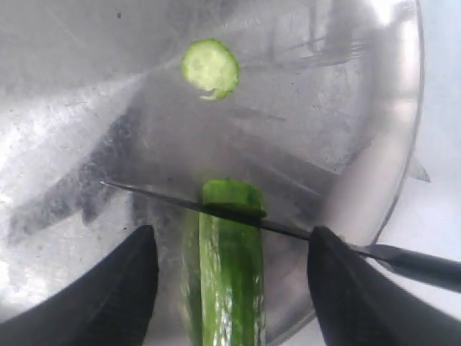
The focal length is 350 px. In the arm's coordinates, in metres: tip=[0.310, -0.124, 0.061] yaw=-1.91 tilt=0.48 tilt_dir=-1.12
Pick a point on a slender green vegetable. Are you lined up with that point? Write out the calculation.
Slender green vegetable: at (230, 274)
Spot straight below the gripper: (233, 250)
Error right in the image ≈ -0.002 m
Error up in the image ≈ -0.007 m
Image right, in the arm's axes = (cos(yaw), sin(yaw)) = (cos(-1.91), sin(-1.91)) = (-0.333, -0.943)
Image up, in the arm's axes = (-sin(yaw), cos(yaw)) = (0.943, -0.333)
Move = error right * image right + error up * image up = -0.002 * (-0.333, -0.943) + (-0.007) * (0.943, -0.333) = (-0.006, 0.004) m
Goal = tip + move = (0.310, -0.124) + (-0.006, 0.004) = (0.304, -0.120) m
Distance to move = sqrt((-0.006)^2 + 0.004^2) = 0.007 m
Lined up (within 0.02 m)? 0.007 < 0.02, so yes
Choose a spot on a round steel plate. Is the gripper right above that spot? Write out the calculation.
Round steel plate: at (359, 108)
Spot straight below the gripper: (233, 250)
Error right in the image ≈ 0.080 m
Error up in the image ≈ 0.056 m
Image right, in the arm's axes = (cos(yaw), sin(yaw)) = (cos(-1.91), sin(-1.91)) = (-0.333, -0.943)
Image up, in the arm's axes = (-sin(yaw), cos(yaw)) = (0.943, -0.333)
Move = error right * image right + error up * image up = 0.080 * (-0.333, -0.943) + 0.056 * (0.943, -0.333) = (0.026, -0.094) m
Goal = tip + move = (0.310, -0.124) + (0.026, -0.094) = (0.336, -0.218) m
Distance to move = sqrt(0.026^2 + (-0.094)^2) = 0.098 m
Lined up (within 0.02 m)? 0.098 >= 0.02, so no
